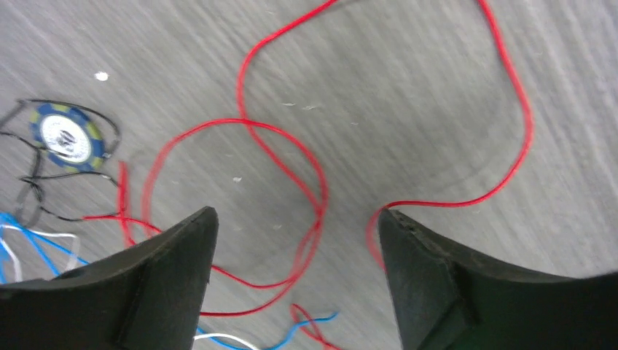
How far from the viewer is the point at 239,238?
18.4 centimetres

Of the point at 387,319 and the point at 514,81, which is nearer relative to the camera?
the point at 514,81

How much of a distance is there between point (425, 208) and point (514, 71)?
7.0 centimetres

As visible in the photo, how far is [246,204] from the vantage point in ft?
0.562

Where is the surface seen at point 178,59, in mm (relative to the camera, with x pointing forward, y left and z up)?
(140, 58, 52)

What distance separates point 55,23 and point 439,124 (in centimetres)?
17.7

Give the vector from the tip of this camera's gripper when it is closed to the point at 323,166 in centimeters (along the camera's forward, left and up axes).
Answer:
(0.4, -1.1, 2.3)

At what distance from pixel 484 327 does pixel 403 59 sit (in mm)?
99

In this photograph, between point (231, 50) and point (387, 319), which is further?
point (387, 319)

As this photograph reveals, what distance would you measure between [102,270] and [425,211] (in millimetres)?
135

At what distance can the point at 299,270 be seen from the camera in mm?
189

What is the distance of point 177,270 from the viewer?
0.100m

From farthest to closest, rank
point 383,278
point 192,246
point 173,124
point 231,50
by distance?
1. point 383,278
2. point 173,124
3. point 231,50
4. point 192,246

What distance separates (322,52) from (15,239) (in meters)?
0.244

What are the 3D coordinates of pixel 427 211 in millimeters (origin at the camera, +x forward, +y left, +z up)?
(157, -59, -18)

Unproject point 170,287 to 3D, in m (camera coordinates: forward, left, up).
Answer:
(0.095, 0.042, -0.034)

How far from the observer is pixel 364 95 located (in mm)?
135

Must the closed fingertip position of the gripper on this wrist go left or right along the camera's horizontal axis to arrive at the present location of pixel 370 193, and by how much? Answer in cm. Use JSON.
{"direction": "right", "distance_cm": 3.4}

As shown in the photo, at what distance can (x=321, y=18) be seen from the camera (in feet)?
0.406

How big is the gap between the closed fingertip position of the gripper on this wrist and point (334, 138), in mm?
39

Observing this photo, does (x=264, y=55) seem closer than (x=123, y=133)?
Yes

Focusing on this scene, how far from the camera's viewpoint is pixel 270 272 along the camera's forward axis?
0.193m

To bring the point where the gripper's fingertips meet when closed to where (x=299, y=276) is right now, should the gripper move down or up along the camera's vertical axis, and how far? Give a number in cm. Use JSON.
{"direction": "down", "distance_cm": 4.3}

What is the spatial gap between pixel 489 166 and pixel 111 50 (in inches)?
7.07

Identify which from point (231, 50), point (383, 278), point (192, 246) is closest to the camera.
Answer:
point (192, 246)

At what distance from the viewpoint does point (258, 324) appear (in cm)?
21.8

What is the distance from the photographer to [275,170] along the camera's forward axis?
159 millimetres
